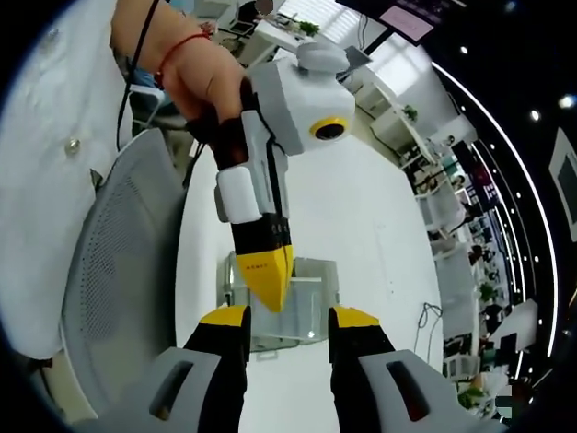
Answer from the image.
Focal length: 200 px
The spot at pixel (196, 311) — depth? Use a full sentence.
Along the camera's viewing axis, the spot at pixel (196, 311) is 10.2 inches out.
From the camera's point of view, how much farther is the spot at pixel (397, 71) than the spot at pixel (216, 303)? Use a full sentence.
Seen from the camera, the spot at pixel (397, 71) lies further off than the spot at pixel (216, 303) by about 120.0 inches.
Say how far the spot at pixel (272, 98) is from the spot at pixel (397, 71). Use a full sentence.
The vector from the spot at pixel (272, 98) to the spot at pixel (397, 71) has a length of 220.2 inches.
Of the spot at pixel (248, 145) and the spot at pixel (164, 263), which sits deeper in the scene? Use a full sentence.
Of the spot at pixel (248, 145) and the spot at pixel (164, 263), the more distant from the viewpoint is the spot at pixel (164, 263).
